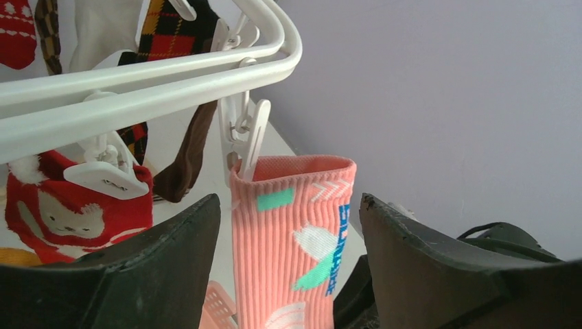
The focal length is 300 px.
Counting only the direction the gripper points, the dark brown sock located at (182, 164) is ahead of the jaw tips by 10.1 cm.
The distance between the lens and the white clip located at (243, 133) is 15.9 cm.
To grasp the dark brown sock located at (182, 164), the jaws have to slide left.
Distance from the fingertips to the red sock located at (75, 212): 10.3 cm.
With respect to the gripper tips, the lateral displacement of the white clip located at (243, 133) is 2.4 cm to the left.
